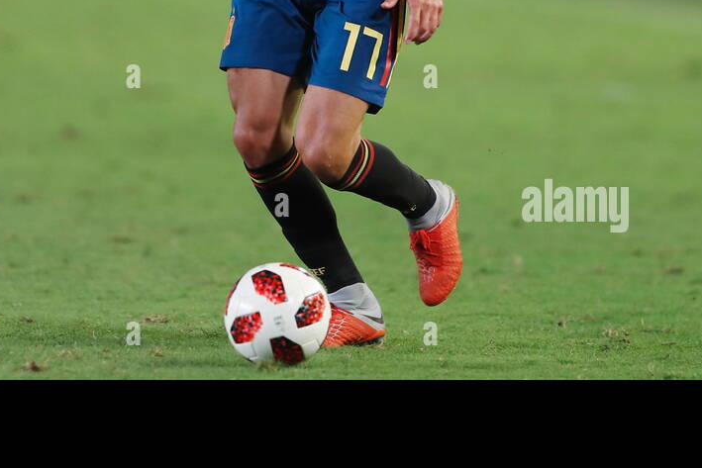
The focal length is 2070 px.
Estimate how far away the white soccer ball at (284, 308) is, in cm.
585.2
